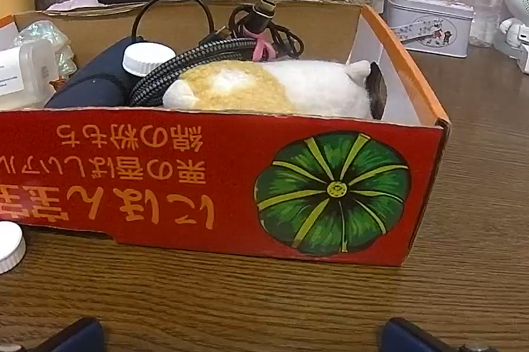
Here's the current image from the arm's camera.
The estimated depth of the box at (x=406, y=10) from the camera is 0.431 meters.
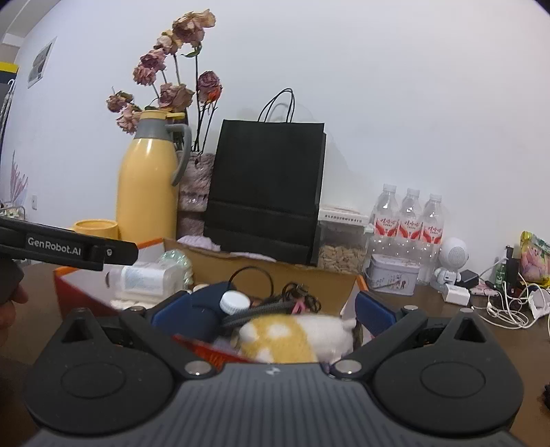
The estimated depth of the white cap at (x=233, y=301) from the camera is 0.242 meters.
